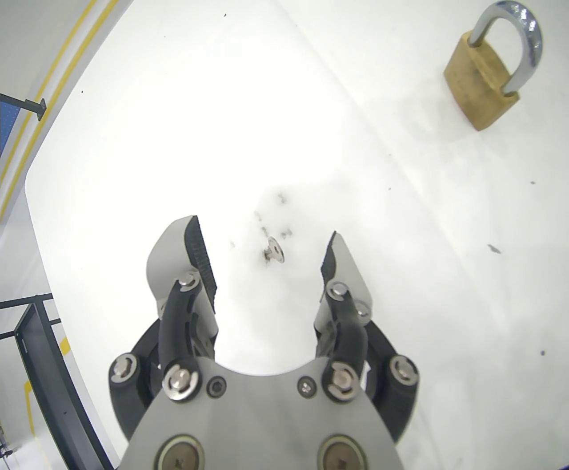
Q: What depth does the camera see the point at (x=298, y=156) at? Tell me briefly.
A: Its depth is about 15.9 cm.
Q: Give me the depth of the point at (x=418, y=423). Tell me briefly.
A: I'd say 12.7 cm.
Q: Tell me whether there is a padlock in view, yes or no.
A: Yes, there is a padlock in view.
Q: what depth is the point @ (x=275, y=251) at
Tell me briefly.
A: It's 16.4 cm away.
Q: What's the depth of the point at (x=122, y=196) in this frame? Tell me briefly.
A: Close to 23.4 cm.
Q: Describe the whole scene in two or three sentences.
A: A two-fingered gripper reaches over a white surface marked with small dark specks, with a small metal piece lying between its open fingers. A brass padlock with a silver shackle rests near the upper right. Yellow lines on the floor and dark metal framing are visible along the left side.
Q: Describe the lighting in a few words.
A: Bright, with the white surface partly overexposed.
